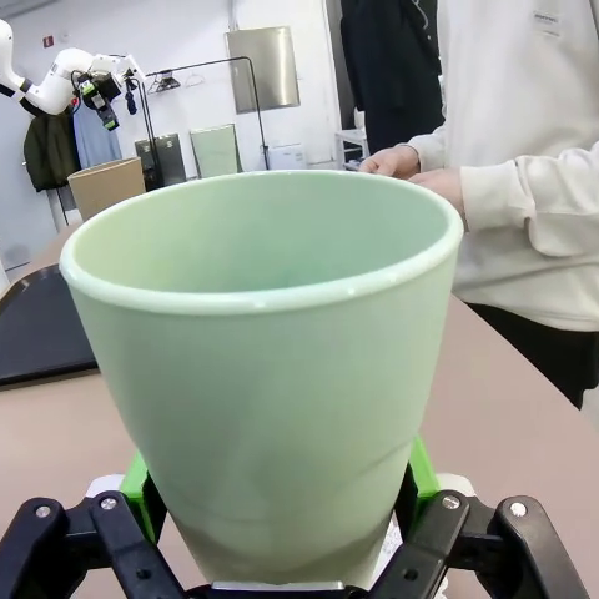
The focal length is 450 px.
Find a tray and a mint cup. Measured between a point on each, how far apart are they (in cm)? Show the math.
Tray: at (30, 337), depth ~ 47.0 cm
Mint cup: at (261, 308), depth ~ 5.7 cm
Offset across the image ~ 28.4 cm
Depth offset = 47.0 - 5.7 = 41.3 cm
Straight-line distance = sqrt(offset across the image**2 + depth offset**2) = sqrt(28.4**2 + 41.3**2) = 50.1 cm
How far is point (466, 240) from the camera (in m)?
0.538
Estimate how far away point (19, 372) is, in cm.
38.1
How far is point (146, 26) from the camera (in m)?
3.436
